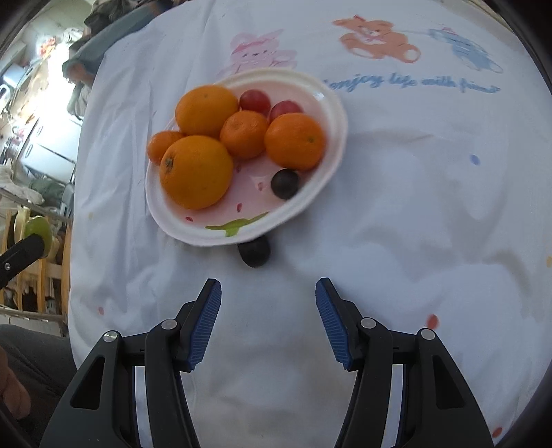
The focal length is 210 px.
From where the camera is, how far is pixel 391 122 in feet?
0.456

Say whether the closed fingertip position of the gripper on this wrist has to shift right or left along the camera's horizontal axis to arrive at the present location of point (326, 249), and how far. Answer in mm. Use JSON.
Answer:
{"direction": "right", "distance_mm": 38}

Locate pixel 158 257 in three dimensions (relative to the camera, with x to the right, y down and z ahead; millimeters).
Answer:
(-105, 27, 184)

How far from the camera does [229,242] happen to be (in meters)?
0.139

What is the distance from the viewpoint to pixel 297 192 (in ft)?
0.476

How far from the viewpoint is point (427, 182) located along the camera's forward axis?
0.120 m

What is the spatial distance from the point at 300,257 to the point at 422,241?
3.38 inches

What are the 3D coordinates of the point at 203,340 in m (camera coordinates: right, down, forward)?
(-0.029, 0.050, 0.083)

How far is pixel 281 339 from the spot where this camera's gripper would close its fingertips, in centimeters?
4.0

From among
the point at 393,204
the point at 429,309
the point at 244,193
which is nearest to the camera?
the point at 429,309

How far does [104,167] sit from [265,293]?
0.301 meters

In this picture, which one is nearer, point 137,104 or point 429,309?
point 429,309

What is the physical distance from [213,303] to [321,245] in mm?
78

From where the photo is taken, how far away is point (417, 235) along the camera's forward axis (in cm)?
11.7

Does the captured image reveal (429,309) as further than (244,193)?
No

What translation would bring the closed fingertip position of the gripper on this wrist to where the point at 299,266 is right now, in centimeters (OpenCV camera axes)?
(2.0, -1.2, 1.1)

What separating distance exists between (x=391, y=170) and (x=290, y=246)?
9.4 cm

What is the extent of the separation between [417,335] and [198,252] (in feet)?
0.533

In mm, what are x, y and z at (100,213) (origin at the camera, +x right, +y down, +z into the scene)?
(-215, -20, 212)

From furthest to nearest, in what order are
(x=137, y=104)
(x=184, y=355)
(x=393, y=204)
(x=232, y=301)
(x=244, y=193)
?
(x=137, y=104) → (x=244, y=193) → (x=232, y=301) → (x=393, y=204) → (x=184, y=355)

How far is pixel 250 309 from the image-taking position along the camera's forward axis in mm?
145

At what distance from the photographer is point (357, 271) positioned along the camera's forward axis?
125mm

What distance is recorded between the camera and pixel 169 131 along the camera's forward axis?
17.6 cm

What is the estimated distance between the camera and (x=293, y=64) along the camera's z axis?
0.194 m

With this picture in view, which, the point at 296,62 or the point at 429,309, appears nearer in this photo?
the point at 429,309

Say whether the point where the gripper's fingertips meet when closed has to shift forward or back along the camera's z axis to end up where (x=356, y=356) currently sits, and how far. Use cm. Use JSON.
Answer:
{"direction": "back", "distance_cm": 6.7}

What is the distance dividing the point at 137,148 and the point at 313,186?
0.240 metres
